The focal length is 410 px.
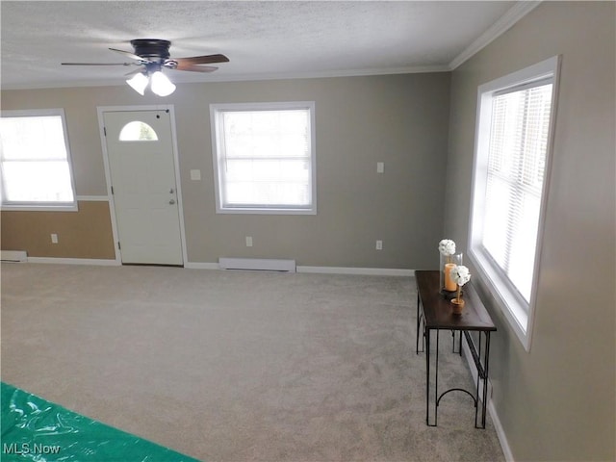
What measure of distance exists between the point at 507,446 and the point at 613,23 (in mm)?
2033

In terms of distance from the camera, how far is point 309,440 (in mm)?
2369

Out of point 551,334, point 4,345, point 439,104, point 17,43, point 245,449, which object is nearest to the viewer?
point 551,334

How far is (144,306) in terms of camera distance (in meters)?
4.18

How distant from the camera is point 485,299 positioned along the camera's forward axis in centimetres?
273

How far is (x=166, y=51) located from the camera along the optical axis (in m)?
2.75

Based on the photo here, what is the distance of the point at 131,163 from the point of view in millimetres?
5082

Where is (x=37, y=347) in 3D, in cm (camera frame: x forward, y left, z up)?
(341, 225, -97)

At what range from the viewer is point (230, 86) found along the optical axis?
184 inches

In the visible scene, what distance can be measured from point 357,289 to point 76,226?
379 centimetres

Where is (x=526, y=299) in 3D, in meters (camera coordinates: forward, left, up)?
(2.17, -1.16, -0.36)

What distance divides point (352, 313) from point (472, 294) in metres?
1.44

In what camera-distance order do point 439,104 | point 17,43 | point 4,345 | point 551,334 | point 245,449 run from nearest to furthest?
point 551,334 → point 245,449 → point 17,43 → point 4,345 → point 439,104

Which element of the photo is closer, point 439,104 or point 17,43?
point 17,43

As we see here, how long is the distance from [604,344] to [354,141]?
11.8 feet

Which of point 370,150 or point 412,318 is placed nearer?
point 412,318

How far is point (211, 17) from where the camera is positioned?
220cm

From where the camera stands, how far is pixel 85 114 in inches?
198

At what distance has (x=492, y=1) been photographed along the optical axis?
1991 mm

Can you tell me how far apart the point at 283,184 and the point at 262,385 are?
8.65ft

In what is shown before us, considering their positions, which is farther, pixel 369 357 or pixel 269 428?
pixel 369 357

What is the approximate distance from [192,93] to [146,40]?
7.18 ft

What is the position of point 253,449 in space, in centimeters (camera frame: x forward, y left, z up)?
(231, 31, -123)
